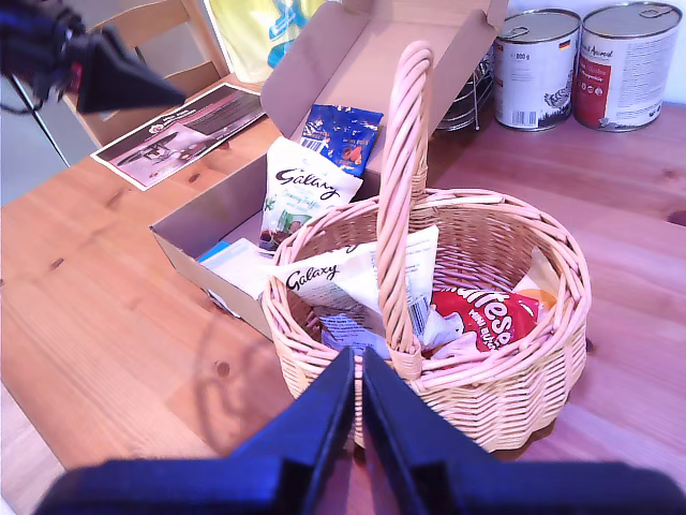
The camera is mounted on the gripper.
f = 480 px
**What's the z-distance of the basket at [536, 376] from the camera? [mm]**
about 274 mm

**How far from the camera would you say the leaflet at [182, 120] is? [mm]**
about 866 mm

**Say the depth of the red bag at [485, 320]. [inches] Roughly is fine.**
about 14 in

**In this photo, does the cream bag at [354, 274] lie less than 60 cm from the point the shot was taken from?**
yes

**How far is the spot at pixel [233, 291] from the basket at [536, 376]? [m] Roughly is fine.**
about 0.26 m

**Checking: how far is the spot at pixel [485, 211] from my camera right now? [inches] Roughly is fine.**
about 14 in

